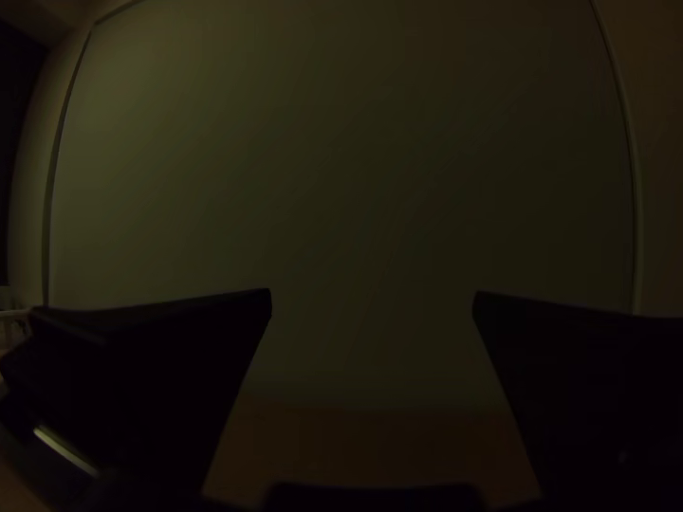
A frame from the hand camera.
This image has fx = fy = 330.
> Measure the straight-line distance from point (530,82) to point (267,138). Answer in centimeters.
60.9
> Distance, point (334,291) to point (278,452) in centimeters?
33.0
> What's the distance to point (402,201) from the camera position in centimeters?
62.0
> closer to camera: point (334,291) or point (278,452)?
point (278,452)
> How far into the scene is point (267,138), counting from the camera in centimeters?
66.8
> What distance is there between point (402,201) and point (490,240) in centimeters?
19.2
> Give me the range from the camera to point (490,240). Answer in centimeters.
59.1
